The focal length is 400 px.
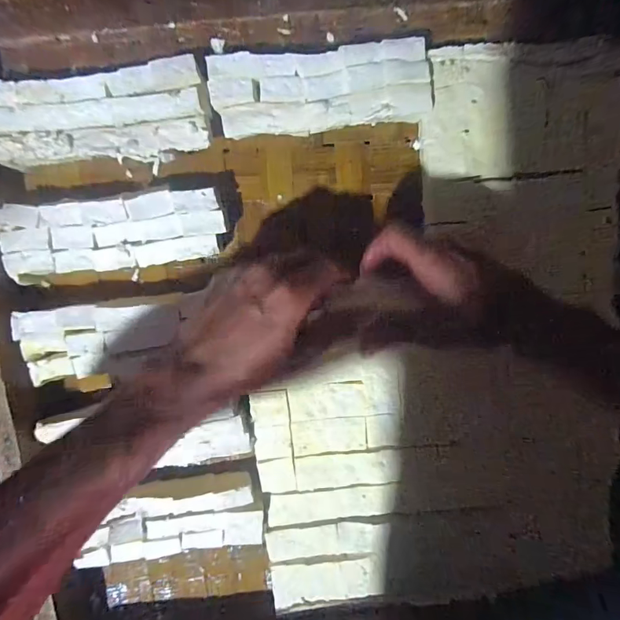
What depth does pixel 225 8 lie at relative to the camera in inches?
12.85

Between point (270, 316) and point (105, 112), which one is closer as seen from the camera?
point (270, 316)

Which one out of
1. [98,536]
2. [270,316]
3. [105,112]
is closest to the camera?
[270,316]

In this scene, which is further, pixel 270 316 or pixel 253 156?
pixel 253 156

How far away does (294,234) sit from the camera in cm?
35.8

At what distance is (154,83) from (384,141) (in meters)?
0.190

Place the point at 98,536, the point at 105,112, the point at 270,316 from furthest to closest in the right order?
the point at 98,536, the point at 105,112, the point at 270,316

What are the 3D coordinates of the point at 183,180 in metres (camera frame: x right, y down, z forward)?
(-0.108, -0.110, 0.353)

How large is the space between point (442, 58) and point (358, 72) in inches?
3.07

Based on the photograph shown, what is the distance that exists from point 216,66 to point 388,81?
13.4 cm

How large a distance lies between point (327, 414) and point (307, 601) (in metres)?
0.200

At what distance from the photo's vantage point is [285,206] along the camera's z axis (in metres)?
0.355

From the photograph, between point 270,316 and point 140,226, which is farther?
point 140,226

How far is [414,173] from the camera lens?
349 mm

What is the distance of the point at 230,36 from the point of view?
1.130 feet

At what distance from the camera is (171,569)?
404mm

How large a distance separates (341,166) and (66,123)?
21.9cm

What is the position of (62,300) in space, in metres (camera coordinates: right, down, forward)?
(-0.224, -0.007, 0.370)

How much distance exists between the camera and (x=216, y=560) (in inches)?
15.81

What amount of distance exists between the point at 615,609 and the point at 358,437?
1.082 ft

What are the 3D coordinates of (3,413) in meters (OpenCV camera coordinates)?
(-0.250, 0.086, 0.330)

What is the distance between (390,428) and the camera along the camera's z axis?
36.4cm

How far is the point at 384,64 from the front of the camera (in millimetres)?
315
